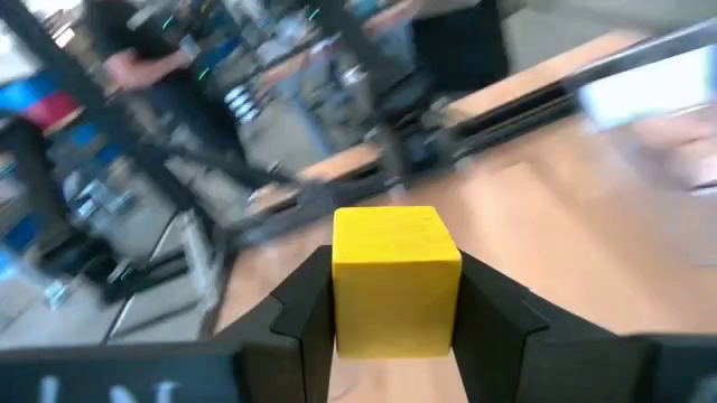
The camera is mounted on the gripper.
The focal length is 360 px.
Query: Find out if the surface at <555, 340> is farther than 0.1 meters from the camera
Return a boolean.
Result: False
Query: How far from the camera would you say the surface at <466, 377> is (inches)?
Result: 3.3 inches or so.
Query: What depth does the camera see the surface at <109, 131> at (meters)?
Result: 0.480 meters from the camera.
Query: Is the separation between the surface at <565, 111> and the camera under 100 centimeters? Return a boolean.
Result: True
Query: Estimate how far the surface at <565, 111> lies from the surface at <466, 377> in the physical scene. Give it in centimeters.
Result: Looks like 54.2 centimeters.
